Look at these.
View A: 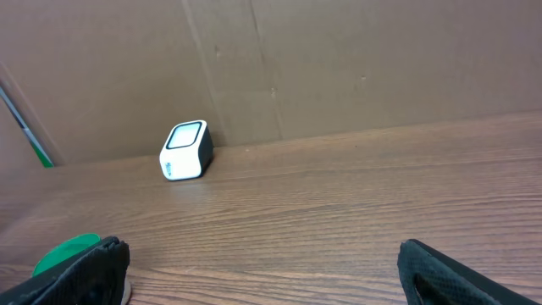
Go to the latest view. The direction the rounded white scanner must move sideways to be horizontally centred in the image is right.
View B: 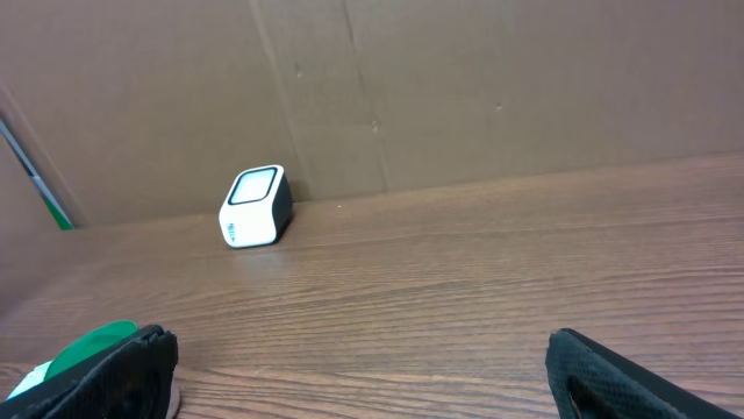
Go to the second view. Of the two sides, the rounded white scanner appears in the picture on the left.
